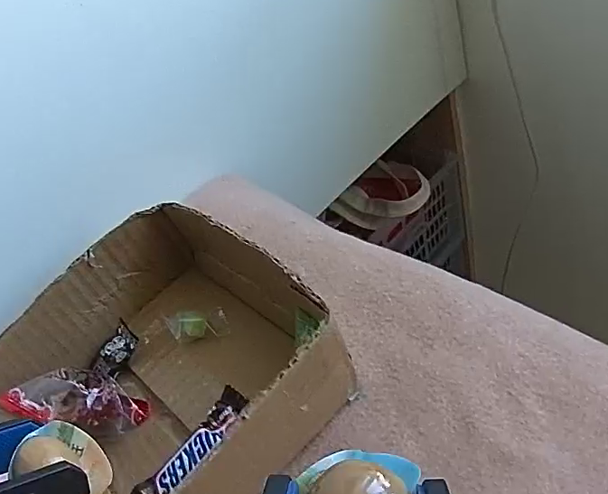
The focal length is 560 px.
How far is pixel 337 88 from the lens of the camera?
0.533m

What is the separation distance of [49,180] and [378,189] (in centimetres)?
48.0

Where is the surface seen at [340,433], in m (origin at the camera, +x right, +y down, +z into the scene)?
(0.017, 0.091, 0.262)

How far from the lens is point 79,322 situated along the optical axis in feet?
1.095

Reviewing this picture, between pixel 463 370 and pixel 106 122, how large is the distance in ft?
0.956

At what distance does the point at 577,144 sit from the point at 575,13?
16.7cm

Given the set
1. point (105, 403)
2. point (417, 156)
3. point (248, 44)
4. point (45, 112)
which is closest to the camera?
point (105, 403)

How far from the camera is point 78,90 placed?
35.2 centimetres

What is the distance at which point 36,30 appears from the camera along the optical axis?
313 mm

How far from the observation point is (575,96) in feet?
1.835

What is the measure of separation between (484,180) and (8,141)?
0.630 metres

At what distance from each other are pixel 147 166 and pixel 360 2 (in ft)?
0.871

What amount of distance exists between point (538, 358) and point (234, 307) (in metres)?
0.180

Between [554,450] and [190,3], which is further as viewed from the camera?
[190,3]

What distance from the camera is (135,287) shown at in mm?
354

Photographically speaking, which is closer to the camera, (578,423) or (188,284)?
(578,423)

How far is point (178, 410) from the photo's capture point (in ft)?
0.960

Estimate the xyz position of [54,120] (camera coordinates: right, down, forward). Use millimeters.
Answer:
(-169, -92, 348)

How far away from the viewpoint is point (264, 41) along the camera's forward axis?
0.451 meters

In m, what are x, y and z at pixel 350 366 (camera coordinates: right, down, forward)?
(0.022, 0.057, 0.261)

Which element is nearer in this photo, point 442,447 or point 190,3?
point 442,447

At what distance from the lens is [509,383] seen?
0.824 ft

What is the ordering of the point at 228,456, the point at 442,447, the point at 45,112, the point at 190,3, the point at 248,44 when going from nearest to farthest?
the point at 228,456 → the point at 442,447 → the point at 45,112 → the point at 190,3 → the point at 248,44
